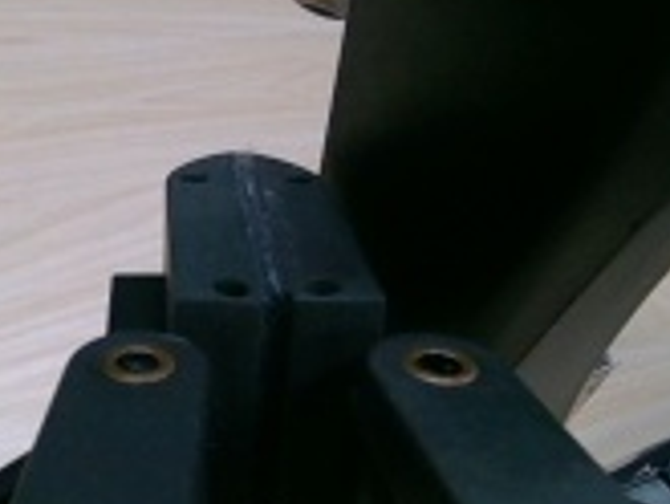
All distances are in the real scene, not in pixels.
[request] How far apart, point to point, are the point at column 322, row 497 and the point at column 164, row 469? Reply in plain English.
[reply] Straight line: 1.3 inches.
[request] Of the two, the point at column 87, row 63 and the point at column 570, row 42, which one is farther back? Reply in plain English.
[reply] It would be the point at column 87, row 63.
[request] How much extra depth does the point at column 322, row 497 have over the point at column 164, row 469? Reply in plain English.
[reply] 1.2 inches more distance.
